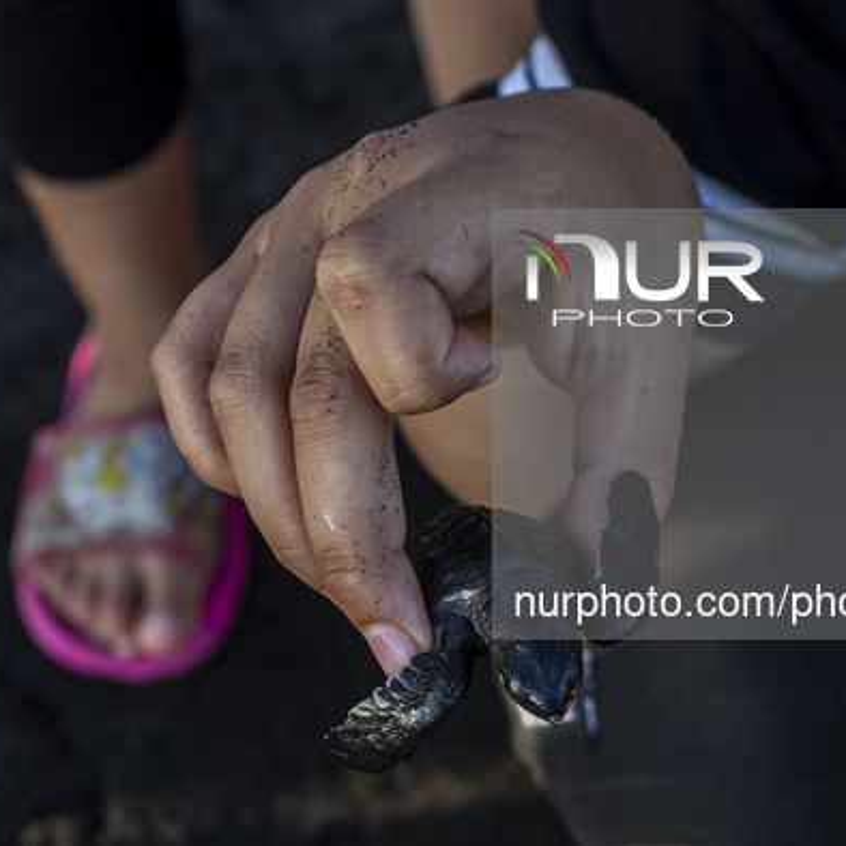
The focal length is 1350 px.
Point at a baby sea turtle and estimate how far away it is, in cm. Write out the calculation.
Location: (488, 625)
Edges: (333, 754), (647, 497)
Size in the image = √((647 - 333)² + (754 - 497)²) = 406 px
True size ≈ 8.7 cm
Depth = focal length · true size / size in the image = 1350 · 8.7 / 406 = 28.9 cm
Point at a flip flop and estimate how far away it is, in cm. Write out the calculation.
Location: (123, 520)
Edges: (71, 357), (174, 675)
Size in the image = √((174 - 71)² + (675 - 357)²) = 334 px
True size ≈ 14.6 cm
Depth = focal length · true size / size in the image = 1350 · 14.6 / 334 = 59.0 cm
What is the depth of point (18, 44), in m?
0.457
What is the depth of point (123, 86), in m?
0.468
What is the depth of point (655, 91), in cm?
38.3
